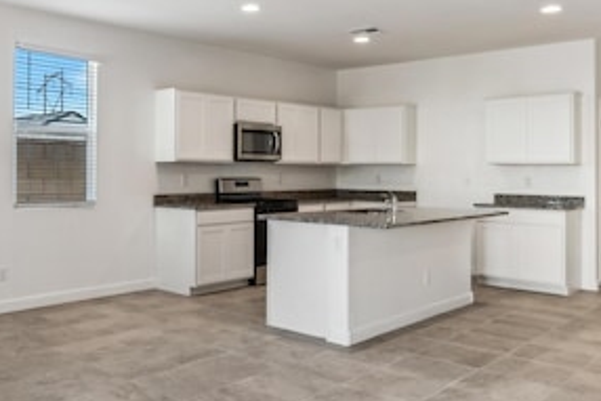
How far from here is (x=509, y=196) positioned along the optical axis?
7703 millimetres

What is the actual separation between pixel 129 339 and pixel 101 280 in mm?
1609

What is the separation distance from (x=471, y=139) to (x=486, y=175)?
46 cm

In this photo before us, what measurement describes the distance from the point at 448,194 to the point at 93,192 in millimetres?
4399

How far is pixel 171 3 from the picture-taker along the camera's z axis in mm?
5252

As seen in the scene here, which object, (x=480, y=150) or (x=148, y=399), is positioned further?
(x=480, y=150)

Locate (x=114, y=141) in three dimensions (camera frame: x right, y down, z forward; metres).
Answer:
(-1.86, -0.59, 6.07)

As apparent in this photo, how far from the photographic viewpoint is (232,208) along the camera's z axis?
6651 mm

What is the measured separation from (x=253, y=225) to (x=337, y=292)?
2442 millimetres

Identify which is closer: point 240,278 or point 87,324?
point 87,324

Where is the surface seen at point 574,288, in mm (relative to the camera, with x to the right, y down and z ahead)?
(2819, 930, 7409)

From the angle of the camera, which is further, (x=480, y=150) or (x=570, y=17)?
(x=480, y=150)

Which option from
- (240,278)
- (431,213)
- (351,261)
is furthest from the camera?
(240,278)

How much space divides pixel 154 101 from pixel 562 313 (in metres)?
4.31

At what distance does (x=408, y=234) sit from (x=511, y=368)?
1.33m

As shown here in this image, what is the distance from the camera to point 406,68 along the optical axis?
8544 millimetres

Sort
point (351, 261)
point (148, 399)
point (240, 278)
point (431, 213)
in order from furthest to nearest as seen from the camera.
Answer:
point (240, 278) → point (431, 213) → point (351, 261) → point (148, 399)

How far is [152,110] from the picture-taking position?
21.1 ft

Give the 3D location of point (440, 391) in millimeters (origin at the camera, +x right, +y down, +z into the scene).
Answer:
(763, 1092, 3855)

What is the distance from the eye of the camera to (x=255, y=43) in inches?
277

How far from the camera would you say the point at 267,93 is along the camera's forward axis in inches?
311

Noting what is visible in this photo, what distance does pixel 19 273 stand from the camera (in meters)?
5.32

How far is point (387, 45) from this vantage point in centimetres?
733
